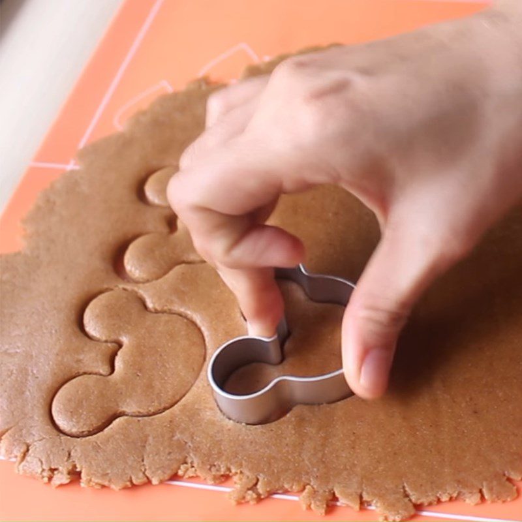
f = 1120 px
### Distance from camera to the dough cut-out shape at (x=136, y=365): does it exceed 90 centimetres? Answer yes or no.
no

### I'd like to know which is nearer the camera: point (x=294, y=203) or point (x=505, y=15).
point (x=505, y=15)

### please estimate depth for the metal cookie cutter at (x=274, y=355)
38.1 centimetres

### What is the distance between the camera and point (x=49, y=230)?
43.6 centimetres

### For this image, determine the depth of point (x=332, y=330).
38.8 centimetres

